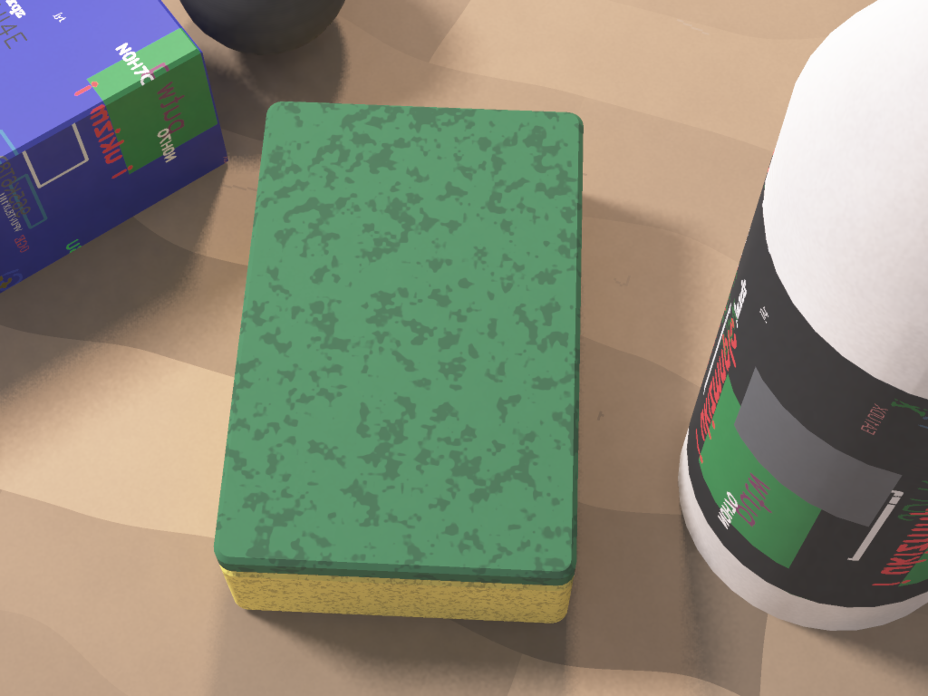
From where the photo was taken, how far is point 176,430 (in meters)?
0.33

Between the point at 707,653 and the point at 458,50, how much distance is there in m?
0.15

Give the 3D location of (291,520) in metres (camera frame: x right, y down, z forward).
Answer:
(-0.031, 0.031, 0.285)

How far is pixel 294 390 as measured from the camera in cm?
29.7

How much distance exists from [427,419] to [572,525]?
0.109 ft

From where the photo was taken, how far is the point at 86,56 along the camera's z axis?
1.040ft

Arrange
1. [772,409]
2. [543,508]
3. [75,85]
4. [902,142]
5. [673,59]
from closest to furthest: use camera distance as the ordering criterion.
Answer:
[902,142], [772,409], [543,508], [75,85], [673,59]

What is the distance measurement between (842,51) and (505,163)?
0.12 meters

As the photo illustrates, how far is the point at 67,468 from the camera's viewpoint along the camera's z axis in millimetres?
322

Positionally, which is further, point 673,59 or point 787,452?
point 673,59

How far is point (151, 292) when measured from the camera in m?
0.34

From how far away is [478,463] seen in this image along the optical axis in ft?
0.95

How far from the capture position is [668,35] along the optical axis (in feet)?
1.21

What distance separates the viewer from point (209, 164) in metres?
0.35

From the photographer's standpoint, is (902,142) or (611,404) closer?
(902,142)

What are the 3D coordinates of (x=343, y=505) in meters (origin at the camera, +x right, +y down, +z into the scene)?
(-0.022, 0.028, 0.287)

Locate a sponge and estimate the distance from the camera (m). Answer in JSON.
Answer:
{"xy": [409, 366], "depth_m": 0.299}

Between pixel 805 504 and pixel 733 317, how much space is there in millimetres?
34
